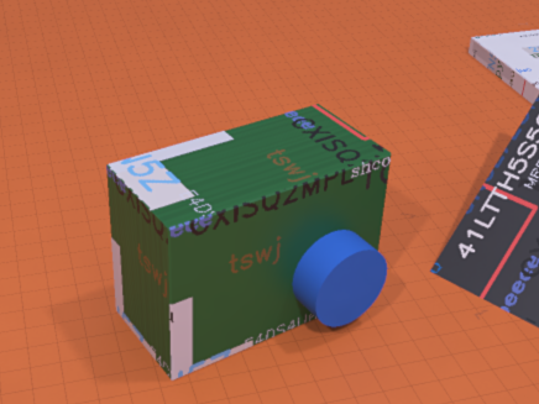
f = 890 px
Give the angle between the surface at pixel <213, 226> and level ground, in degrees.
90
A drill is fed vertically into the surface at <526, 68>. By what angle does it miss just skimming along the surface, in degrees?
89
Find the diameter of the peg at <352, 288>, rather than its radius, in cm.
3
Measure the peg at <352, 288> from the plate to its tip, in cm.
1
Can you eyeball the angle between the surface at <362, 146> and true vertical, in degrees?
90
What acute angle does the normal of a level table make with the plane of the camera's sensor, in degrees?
34
